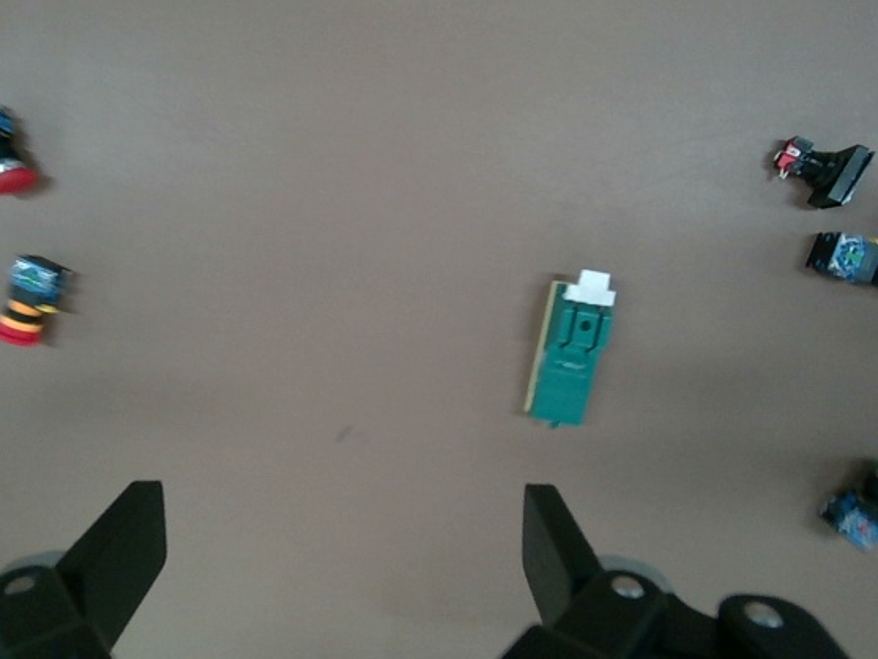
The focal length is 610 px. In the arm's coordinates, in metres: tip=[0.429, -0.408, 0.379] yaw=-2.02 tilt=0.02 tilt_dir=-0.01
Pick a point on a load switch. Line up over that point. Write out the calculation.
Load switch: pixel (574, 352)
Going straight down, the gripper lands at: (374, 325)
Offset right in the picture ≈ 0.169 m
Offset up in the picture ≈ -0.021 m
Picture right, in the arm's axes = (cos(yaw), sin(yaw)) = (cos(-2.02), sin(-2.02)) = (-0.434, -0.901)
Picture up, in the arm's axes = (-sin(yaw), cos(yaw)) = (0.901, -0.434)
Move = offset right · picture right + offset up · picture up = 0.169 · (-0.434, -0.901) + (-0.021) · (0.901, -0.434) = (-0.092, -0.143) m
New position = tip + move = (0.429, -0.408) + (-0.092, -0.143) = (0.337, -0.551) m
Length of the move = √((-0.092)² + (-0.143)²) = 0.170 m
Already lined up (within 0.02 m)? 0.170 ≥ 0.02, so no
